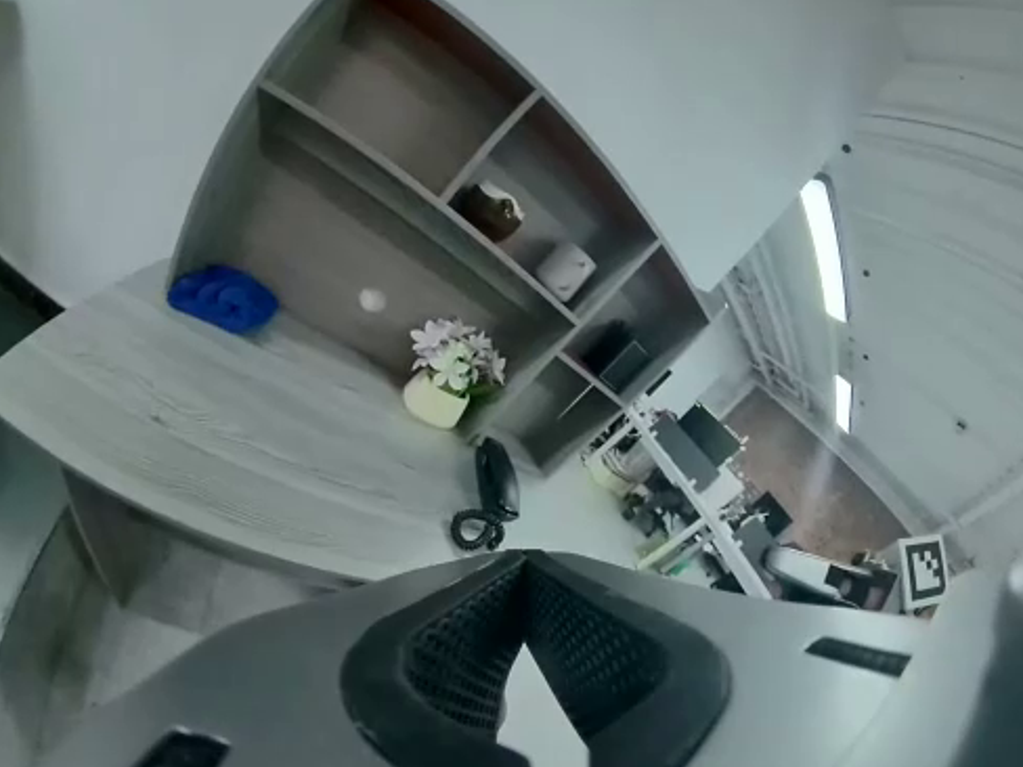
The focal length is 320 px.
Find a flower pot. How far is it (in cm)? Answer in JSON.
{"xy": [432, 405], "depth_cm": 60.1}
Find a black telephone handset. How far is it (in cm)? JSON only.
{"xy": [499, 491], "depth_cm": 53.1}
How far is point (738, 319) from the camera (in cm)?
356.3
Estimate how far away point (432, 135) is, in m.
0.434
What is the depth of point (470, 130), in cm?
44.5
